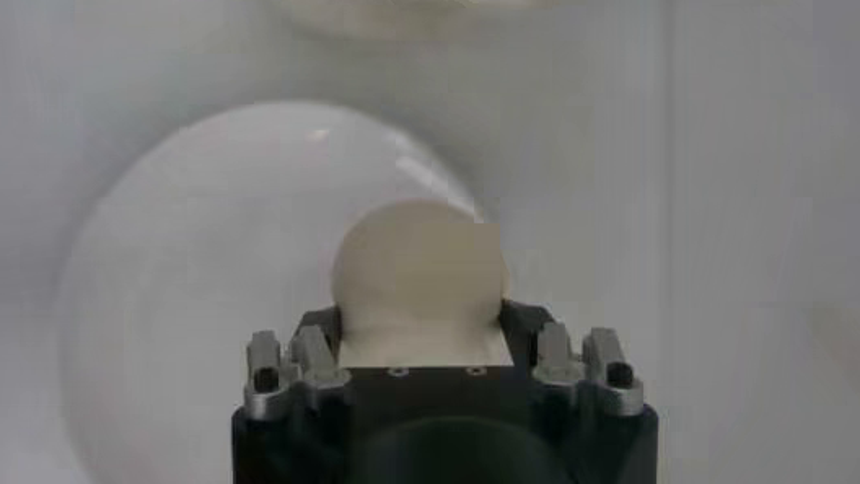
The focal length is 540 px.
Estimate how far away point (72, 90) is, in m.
0.359
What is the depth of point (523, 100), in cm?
46.8
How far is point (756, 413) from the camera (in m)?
0.419
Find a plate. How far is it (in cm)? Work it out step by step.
Position in the image: (170, 292)
Opposite edges: (74, 441), (367, 119)
Span in the image = sqrt((367 - 74)^2 + (441 - 119)^2) = 435 px
True span: about 28.3 cm
Depth = focal length * true span / span in the image = 540 * 28.3 / 435 = 35.1 cm
